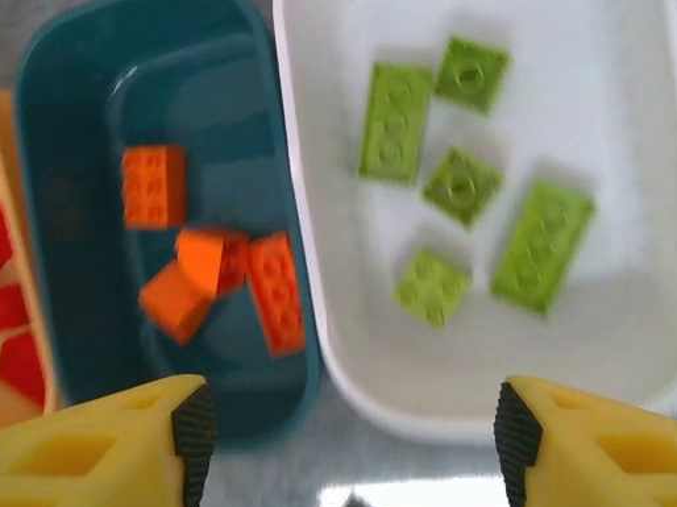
**quick one: does the dark teal tub at (x=150, y=65) move right or left to get to the white tub at (x=585, y=25)?**
right

**If the gripper moves 4.4in forward, will its fingertips overshoot the dark teal tub at (x=150, y=65)? Write 1 for yes and 0 for no.**
0

**fingertips short of the white tub at (x=585, y=25) after moving the gripper 10in forward? Write 1 for yes and 0 for no.**
0

